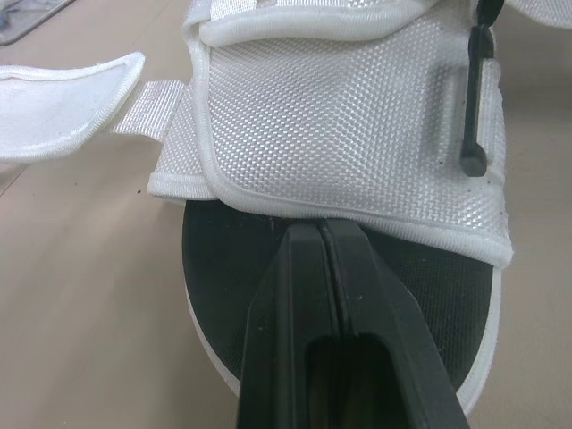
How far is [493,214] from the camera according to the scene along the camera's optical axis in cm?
8.6

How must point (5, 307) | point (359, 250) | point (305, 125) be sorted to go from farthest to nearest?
point (5, 307) > point (305, 125) > point (359, 250)

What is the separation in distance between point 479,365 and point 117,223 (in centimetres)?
16.4

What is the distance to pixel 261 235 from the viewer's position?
0.111 meters

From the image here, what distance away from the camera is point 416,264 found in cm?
9.1

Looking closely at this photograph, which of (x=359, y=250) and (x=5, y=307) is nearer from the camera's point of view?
(x=359, y=250)

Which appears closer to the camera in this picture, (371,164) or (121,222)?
(371,164)

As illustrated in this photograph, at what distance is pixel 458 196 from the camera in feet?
0.283

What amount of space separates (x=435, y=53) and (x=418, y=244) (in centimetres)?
5.5

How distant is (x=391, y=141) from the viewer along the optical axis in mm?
93

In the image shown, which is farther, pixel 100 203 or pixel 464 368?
pixel 100 203

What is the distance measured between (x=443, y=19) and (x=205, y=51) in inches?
3.06

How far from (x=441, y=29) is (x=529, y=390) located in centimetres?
10.6

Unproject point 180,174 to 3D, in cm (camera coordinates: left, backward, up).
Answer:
(3.7, -12.1, 1.4)

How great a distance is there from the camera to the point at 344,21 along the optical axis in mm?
98

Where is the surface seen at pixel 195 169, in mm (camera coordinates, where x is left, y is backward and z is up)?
(31, -119, 15)

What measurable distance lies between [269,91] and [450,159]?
5.5 centimetres

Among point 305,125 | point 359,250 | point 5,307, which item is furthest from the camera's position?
point 5,307

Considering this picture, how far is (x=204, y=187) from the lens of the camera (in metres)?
0.115

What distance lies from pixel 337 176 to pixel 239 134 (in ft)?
0.107

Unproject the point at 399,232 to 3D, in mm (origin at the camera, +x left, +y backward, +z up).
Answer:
(-28, -86, -4)

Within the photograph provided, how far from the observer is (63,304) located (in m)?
0.157

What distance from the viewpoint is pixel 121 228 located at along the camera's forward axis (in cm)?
17.3
